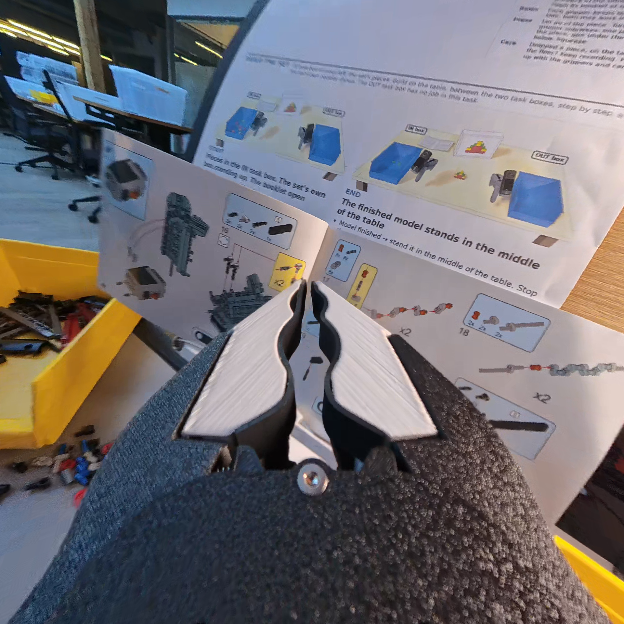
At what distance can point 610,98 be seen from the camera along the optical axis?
13.4cm

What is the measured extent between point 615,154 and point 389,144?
0.112 meters

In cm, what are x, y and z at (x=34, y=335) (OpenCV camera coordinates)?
(-40.6, 3.5, 38.4)

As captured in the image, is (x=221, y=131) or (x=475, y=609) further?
(x=221, y=131)

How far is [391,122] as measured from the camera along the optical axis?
16.9cm

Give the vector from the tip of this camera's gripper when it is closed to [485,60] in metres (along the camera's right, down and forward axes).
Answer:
(0.104, -0.136, 0.004)

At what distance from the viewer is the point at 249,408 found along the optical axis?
7.0 centimetres

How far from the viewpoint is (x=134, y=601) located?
1.50 inches

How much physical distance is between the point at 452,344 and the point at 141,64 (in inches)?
285.93

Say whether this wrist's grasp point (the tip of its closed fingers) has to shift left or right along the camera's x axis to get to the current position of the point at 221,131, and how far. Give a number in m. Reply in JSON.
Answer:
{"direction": "left", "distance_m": 0.075}

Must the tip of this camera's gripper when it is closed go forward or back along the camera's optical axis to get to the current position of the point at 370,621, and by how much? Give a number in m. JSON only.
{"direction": "back", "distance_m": 0.116}

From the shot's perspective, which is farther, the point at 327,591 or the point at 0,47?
the point at 0,47

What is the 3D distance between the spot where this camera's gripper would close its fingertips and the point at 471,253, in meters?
0.093

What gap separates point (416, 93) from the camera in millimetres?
166

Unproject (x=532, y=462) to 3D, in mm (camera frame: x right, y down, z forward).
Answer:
(118, 81, 140)

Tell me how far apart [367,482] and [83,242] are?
111.69 inches

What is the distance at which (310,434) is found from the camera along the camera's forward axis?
0.564 ft

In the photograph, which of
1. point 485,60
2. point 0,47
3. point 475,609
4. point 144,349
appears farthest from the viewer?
point 0,47

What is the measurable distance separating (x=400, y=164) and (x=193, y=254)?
0.152 m

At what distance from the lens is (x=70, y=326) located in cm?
41.2

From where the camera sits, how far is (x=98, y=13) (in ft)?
14.187

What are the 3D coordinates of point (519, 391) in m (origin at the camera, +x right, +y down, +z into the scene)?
(0.112, 0.043, 0.141)

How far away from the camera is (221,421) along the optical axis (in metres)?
0.067

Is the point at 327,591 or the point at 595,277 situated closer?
the point at 327,591

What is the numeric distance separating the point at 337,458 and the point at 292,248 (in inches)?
5.39

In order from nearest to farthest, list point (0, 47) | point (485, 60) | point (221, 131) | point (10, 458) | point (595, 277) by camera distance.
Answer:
point (595, 277), point (485, 60), point (221, 131), point (10, 458), point (0, 47)

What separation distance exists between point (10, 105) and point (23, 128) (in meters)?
0.210
